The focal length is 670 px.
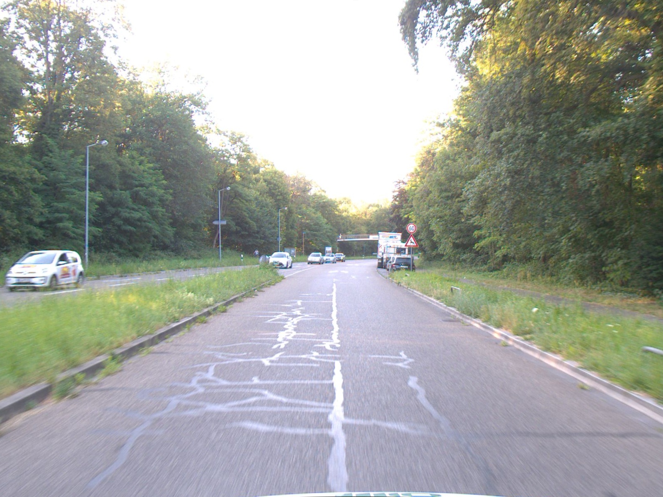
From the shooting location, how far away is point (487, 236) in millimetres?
45792

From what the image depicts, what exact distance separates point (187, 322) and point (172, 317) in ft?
1.14

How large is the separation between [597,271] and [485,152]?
31.2 feet

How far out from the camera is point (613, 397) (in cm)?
734

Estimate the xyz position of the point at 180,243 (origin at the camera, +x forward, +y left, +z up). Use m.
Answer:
(70.63, 15.78, 0.47)

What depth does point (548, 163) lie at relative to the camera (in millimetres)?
18036

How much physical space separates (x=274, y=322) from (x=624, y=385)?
8.82 meters

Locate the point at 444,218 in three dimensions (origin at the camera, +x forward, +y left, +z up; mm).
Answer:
(51037, -8639, 2160)

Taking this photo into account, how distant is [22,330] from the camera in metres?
8.67

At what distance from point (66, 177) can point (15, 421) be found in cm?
4458

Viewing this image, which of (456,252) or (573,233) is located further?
(456,252)

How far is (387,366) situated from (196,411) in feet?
11.3

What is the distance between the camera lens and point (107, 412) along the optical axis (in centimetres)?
652

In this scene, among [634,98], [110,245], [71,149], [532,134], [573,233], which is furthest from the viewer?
[110,245]

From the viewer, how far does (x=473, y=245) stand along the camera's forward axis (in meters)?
51.6

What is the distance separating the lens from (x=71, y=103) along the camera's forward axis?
49554 millimetres

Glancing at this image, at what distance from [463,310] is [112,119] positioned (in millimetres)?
40259

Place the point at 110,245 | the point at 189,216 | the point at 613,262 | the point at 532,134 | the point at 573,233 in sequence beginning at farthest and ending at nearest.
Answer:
1. the point at 189,216
2. the point at 110,245
3. the point at 573,233
4. the point at 613,262
5. the point at 532,134

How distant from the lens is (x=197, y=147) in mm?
68665

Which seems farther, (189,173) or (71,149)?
(189,173)

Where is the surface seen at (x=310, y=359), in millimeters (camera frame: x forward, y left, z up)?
(9740, 306, -1541)

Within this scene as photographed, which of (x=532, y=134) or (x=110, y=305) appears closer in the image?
(x=110, y=305)

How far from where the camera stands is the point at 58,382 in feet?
23.7
